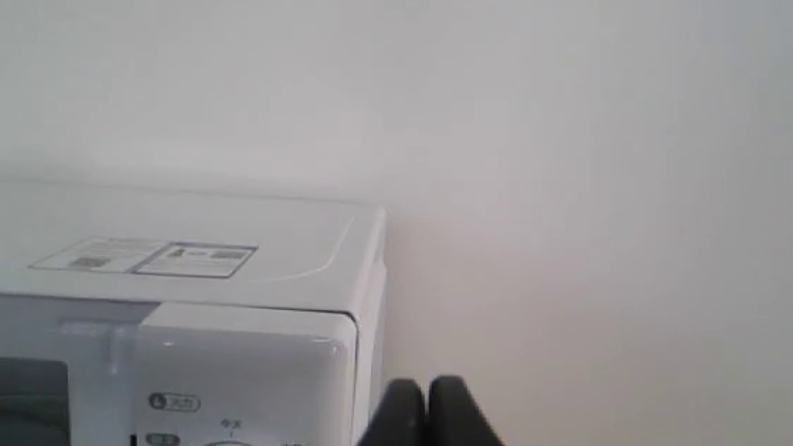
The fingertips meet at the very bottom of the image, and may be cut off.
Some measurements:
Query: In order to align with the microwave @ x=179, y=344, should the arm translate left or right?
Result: Looks like left.
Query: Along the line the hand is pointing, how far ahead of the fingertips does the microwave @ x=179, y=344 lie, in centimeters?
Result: Around 13.8 cm to go.
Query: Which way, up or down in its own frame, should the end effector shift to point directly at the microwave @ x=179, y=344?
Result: Go down.
